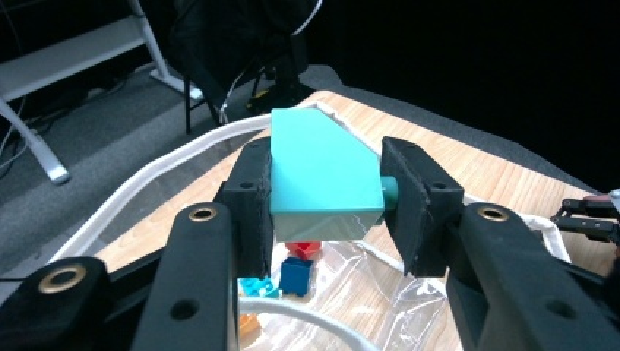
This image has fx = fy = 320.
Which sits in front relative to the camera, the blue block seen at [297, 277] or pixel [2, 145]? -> the blue block seen at [297, 277]
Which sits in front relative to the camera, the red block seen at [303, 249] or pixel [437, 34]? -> the red block seen at [303, 249]
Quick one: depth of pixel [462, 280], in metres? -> about 0.074 metres
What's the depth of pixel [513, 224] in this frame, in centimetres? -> about 7.0 centimetres
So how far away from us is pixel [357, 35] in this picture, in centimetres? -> about 127.6 centimetres
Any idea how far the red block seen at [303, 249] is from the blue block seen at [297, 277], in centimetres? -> about 3.2 centimetres
